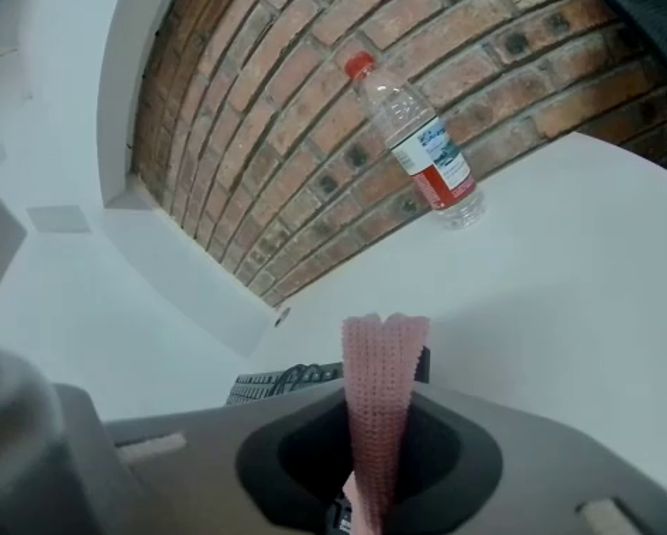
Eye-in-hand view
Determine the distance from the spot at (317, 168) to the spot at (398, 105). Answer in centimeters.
Best guess: 21.9 cm.
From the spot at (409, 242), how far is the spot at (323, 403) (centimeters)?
That's roughly 28.3 cm.
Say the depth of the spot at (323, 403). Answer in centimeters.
Depth: 7.6 cm.
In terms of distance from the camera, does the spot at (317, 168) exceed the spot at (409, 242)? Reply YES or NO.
YES
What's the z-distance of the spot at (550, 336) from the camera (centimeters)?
Estimated at 8.1 cm.
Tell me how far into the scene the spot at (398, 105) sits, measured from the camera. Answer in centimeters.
Estimated at 17.7 cm.
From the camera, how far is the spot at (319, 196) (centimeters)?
Around 41.2 cm.
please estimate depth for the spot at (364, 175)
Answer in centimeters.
I'd estimate 35.1 cm.
